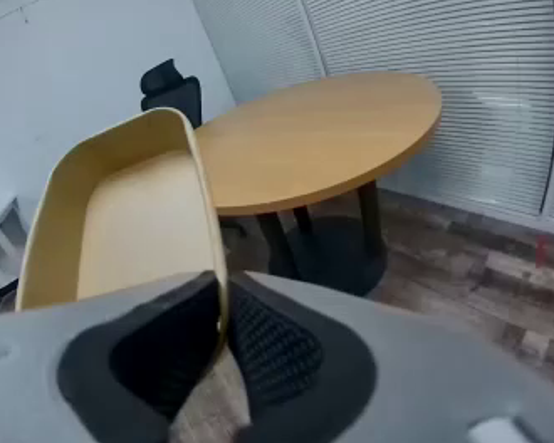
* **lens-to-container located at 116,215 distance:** 15.1 centimetres.
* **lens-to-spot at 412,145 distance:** 50.2 centimetres.
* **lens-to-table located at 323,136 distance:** 65.8 centimetres.
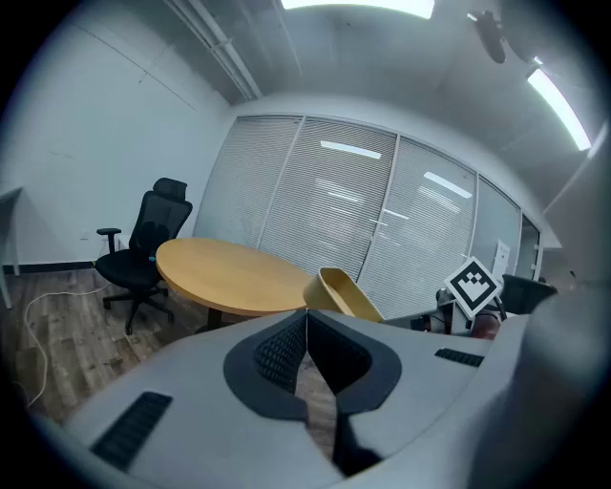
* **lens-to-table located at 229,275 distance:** 64.4 centimetres.
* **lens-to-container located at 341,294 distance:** 27.0 centimetres.
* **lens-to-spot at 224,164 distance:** 170.8 centimetres.
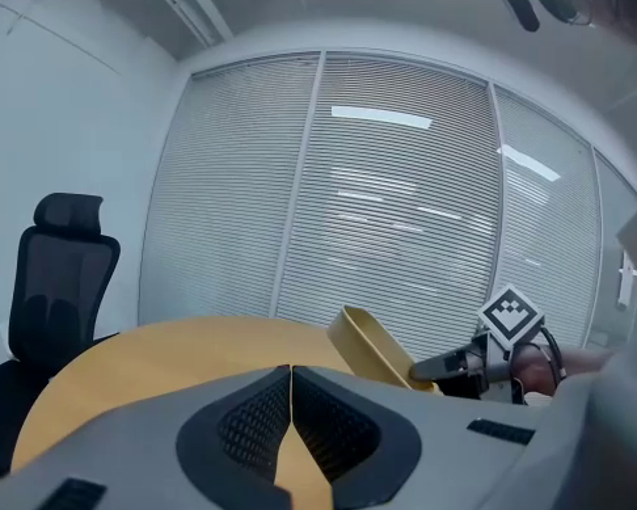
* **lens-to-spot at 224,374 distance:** 38.0 centimetres.
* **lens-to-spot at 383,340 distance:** 31.1 centimetres.
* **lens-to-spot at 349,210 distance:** 101.2 centimetres.
